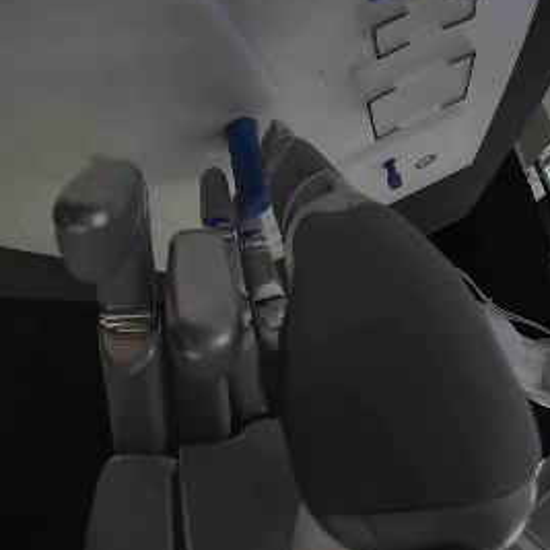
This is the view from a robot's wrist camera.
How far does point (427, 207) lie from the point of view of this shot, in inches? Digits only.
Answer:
16.7
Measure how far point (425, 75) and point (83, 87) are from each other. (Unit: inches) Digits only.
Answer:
6.3
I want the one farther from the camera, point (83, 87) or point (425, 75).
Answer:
point (425, 75)
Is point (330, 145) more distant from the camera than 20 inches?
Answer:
No
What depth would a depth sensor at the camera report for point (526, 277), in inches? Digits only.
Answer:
43.4
